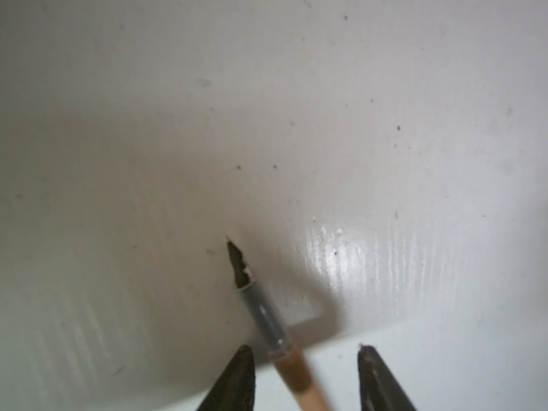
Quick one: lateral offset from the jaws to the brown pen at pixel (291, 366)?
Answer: Centering the tool tip on the brown pen at pixel (291, 366) calls for a sideways translation of 0.6 cm to the left.
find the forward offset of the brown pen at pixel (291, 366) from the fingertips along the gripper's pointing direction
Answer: The brown pen at pixel (291, 366) lies ahead of the gripper tips, along the gripper axis, by 0.6 cm.
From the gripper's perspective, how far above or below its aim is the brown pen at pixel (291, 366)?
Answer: Measured in the wrist cam image, the brown pen at pixel (291, 366)'s vertical distance from the end effector's aim line is 1.1 cm down.
